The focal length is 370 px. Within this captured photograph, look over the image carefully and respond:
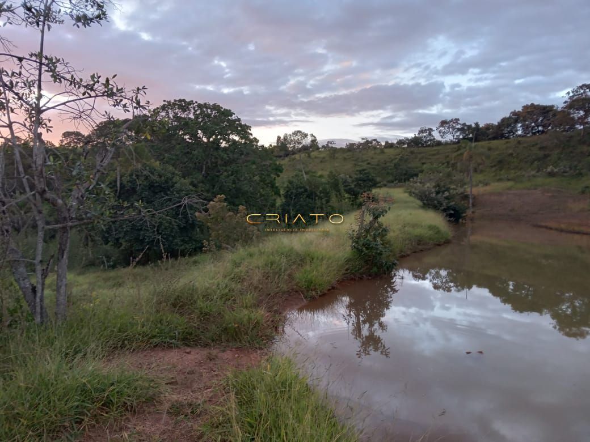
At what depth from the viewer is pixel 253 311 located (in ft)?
17.7

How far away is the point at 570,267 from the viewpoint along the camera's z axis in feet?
34.9

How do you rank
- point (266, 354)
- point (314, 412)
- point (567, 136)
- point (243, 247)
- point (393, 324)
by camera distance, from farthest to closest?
point (567, 136)
point (243, 247)
point (393, 324)
point (266, 354)
point (314, 412)

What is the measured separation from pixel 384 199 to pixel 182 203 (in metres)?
7.43

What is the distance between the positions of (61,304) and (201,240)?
1070 centimetres

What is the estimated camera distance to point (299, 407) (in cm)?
295

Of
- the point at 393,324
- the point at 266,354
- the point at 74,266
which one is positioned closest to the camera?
the point at 266,354

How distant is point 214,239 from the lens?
10.7 meters

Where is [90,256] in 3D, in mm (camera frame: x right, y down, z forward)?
(-2016, 350, 3678)

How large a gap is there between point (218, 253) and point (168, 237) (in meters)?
5.06

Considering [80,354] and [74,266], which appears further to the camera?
[74,266]

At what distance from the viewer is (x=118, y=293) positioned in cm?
540

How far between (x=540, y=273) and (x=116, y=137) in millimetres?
10630

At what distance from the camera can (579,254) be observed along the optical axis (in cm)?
1259

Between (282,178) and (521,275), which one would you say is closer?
(521,275)

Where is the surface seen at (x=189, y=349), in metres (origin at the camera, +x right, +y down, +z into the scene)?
(-1.23, 1.49, 4.34)

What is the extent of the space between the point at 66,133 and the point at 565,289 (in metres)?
9.93

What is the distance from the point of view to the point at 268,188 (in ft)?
56.5

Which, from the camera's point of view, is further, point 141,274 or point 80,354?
point 141,274

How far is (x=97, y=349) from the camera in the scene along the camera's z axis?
3.37m

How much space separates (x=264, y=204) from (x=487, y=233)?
10.6m

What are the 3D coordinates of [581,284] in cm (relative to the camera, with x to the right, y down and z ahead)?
(681, 152, 886)

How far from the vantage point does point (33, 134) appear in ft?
10.4
